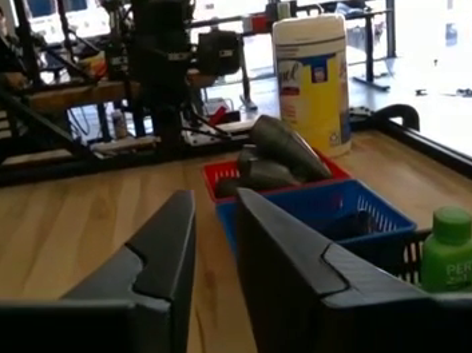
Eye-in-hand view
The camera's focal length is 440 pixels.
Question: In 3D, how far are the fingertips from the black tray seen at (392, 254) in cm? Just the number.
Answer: 30.0

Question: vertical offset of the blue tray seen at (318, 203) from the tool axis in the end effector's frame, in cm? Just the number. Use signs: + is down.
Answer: 16.8

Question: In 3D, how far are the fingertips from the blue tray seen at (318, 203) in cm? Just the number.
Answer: 37.9

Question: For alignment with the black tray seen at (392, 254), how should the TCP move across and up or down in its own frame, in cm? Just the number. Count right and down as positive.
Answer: [15.9, 15.4]

